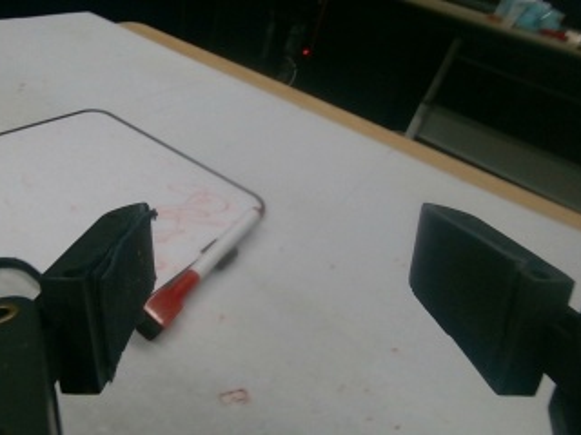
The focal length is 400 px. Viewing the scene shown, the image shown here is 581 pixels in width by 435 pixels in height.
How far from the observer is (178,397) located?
0.579ft

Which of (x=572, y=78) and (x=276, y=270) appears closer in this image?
(x=276, y=270)

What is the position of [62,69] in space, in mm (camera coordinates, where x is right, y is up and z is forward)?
(-252, 164, 411)

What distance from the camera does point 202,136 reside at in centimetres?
37.3

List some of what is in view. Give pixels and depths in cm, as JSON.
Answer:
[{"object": "marker", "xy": [202, 270], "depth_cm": 23.2}]

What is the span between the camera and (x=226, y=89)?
0.476 metres

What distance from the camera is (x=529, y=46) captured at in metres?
1.173

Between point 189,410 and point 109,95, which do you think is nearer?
point 189,410

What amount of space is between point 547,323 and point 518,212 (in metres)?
0.374

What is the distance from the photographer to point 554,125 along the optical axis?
57.79 inches

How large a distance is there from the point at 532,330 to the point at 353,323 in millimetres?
172

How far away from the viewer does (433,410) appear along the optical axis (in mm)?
209

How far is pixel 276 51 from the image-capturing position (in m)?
1.852

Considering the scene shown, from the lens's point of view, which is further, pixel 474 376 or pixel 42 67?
pixel 42 67

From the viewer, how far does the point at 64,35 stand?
1.599ft

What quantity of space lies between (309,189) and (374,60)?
5.117ft

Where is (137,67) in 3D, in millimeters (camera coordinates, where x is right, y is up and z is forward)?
(-187, 183, 463)

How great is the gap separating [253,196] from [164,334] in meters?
0.140
